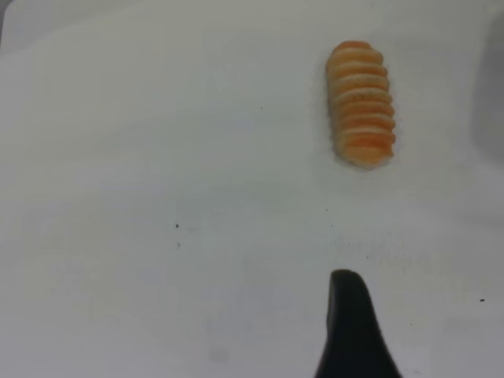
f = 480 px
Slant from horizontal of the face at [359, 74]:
6 degrees
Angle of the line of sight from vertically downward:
25 degrees
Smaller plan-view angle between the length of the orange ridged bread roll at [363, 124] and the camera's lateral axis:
89 degrees
